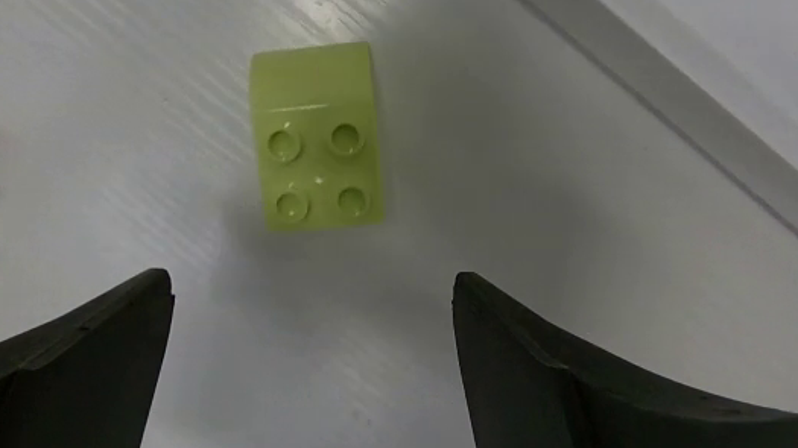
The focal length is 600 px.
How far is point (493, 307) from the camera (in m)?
0.11
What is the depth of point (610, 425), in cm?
6.5
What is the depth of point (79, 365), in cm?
9.8
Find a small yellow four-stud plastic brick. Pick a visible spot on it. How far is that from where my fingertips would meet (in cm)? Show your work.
Where the fingertips would meet: at (309, 285), depth ~ 14.9 cm
Small yellow four-stud plastic brick: at (313, 114), depth ~ 14.9 cm
Forward = object depth - fingertip depth = 14.9 - 14.9 = 0.0 cm
Right of the fingertips ~ 0.1 cm
Down from the fingertips ~ -4.2 cm
Straight-line distance = sqrt(forward**2 + right**2 + down**2) = sqrt(0.0**2 + 0.1**2 + (-4.2)**2) = 4.2 cm
